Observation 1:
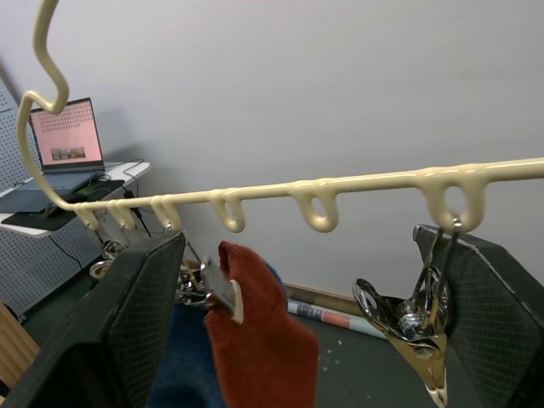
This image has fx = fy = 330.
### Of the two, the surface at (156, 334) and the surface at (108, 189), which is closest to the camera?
the surface at (156, 334)

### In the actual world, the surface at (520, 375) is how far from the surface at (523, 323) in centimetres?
about 1.1 cm

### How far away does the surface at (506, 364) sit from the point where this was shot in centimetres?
about 6.6 cm

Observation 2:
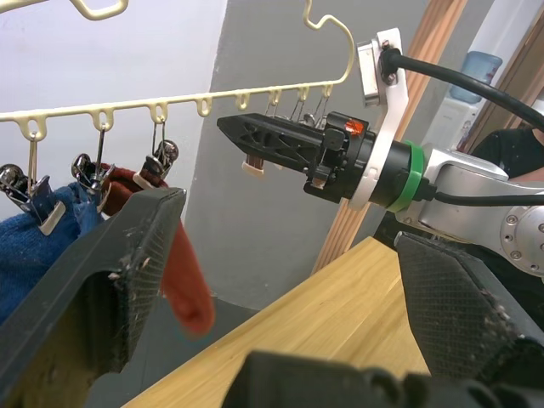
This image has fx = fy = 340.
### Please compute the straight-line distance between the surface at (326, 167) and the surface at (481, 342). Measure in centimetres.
about 15.7 cm

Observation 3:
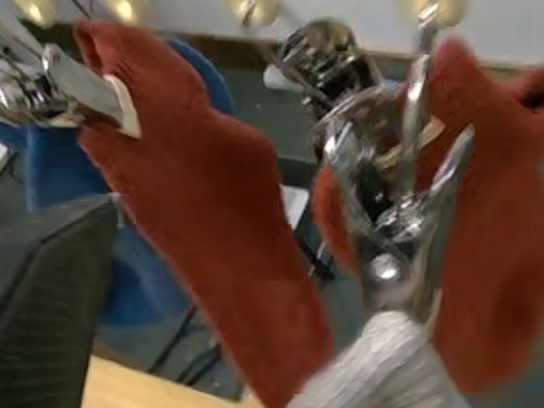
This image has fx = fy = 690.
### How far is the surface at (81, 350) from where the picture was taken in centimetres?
about 9.3 cm

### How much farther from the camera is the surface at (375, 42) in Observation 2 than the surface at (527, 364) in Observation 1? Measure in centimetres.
13.1 cm

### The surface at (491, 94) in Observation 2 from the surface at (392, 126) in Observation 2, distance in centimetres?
about 5.6 cm

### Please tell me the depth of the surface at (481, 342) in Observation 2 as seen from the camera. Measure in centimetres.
about 6.7 cm

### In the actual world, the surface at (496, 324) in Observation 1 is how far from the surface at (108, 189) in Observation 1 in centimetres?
about 104.9 cm

